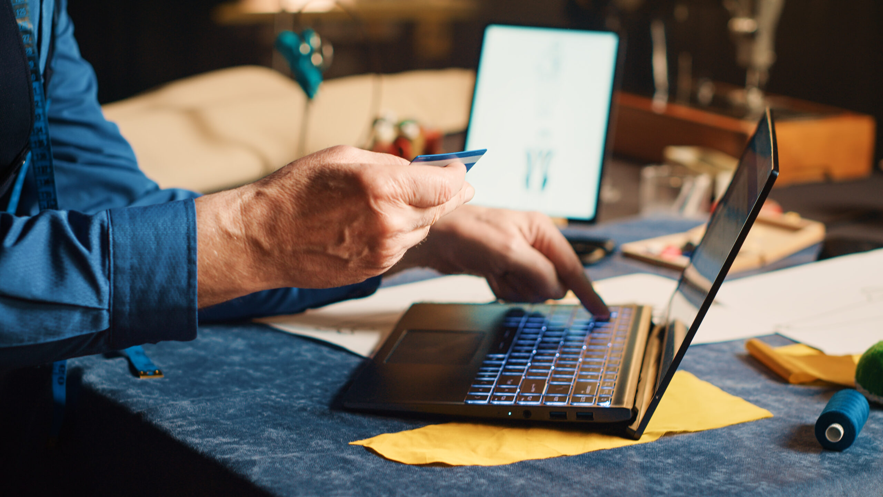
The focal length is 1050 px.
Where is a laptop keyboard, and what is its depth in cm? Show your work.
Location: (553, 358)
Endpoints: (473, 381), (627, 337)
Apparent span = √((627 − 473)² + (381 − 337)²) = 160 px
Actual span ≈ 12.4 cm
Distance = focal length × actual span / apparent span = 1050 × 12.4 / 160 = 81.4 cm
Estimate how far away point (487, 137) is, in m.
1.26
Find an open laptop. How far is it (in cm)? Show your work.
Location: (562, 336)
Endpoints: (350, 407), (777, 173)
Apparent span = √((777 − 350)² + (407 − 173)²) = 487 px
Actual span ≈ 37.5 cm
Distance = focal length × actual span / apparent span = 1050 × 37.5 / 487 = 80.9 cm
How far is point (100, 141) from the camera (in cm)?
100.1
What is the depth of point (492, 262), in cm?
95.0
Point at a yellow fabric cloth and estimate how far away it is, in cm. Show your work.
Location: (554, 442)
Endpoints: (350, 442), (766, 410)
Apparent span = √((766 − 350)² + (442 − 410)²) = 417 px
Actual span ≈ 29.2 cm
Distance = focal length × actual span / apparent span = 1050 × 29.2 / 417 = 73.5 cm
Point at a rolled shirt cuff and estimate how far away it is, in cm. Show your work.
Location: (153, 273)
Endpoints: (147, 342), (158, 204)
Apparent span = √((158 − 147)² + (342 − 204)²) = 138 px
Actual span ≈ 9.3 cm
Distance = focal length × actual span / apparent span = 1050 × 9.3 / 138 = 70.8 cm
